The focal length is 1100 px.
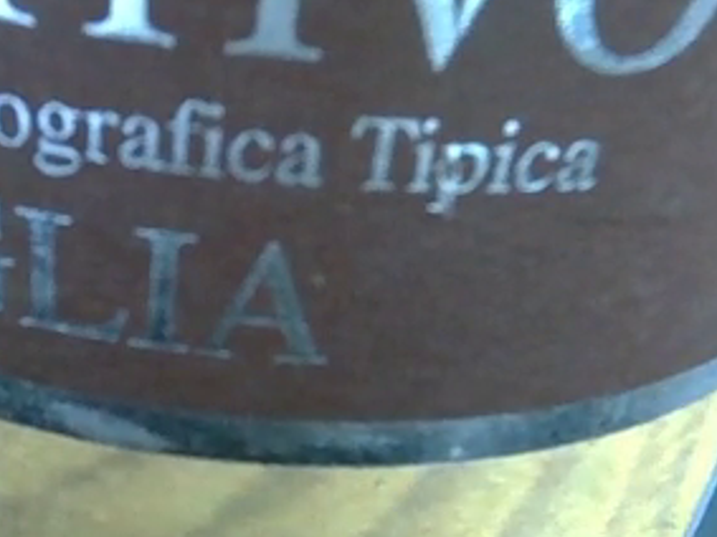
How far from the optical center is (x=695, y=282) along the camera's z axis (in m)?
0.056

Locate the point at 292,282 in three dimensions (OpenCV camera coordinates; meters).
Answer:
(-0.003, 0.001, 0.048)

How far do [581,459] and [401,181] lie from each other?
20mm

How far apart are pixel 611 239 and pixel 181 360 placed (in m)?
0.020

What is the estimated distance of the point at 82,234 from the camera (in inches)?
1.87

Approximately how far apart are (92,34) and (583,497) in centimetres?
3.5

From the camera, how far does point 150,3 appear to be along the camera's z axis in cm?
4.3

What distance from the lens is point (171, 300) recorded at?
0.048 metres

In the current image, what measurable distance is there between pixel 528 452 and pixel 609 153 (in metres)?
0.016

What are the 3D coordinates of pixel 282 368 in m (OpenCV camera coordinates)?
(-0.004, 0.005, 0.050)

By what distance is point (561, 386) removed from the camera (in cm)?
5.5

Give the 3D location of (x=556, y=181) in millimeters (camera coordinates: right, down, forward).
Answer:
(8, -4, 49)

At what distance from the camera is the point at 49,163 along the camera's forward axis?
46mm

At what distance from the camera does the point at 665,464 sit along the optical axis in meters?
0.063

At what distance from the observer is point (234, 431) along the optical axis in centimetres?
5.1

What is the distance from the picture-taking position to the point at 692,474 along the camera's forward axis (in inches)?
2.64
